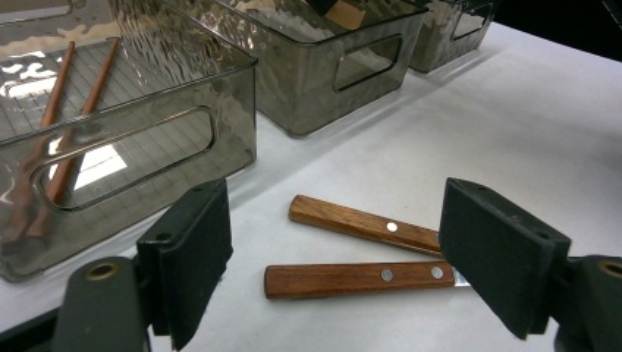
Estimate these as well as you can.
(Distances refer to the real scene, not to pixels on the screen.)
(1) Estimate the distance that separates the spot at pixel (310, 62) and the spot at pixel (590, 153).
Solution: Just about 0.263 m.
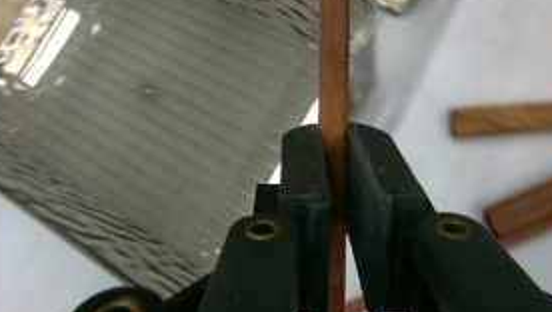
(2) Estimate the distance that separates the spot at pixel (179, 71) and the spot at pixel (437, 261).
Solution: Just about 0.247 m.
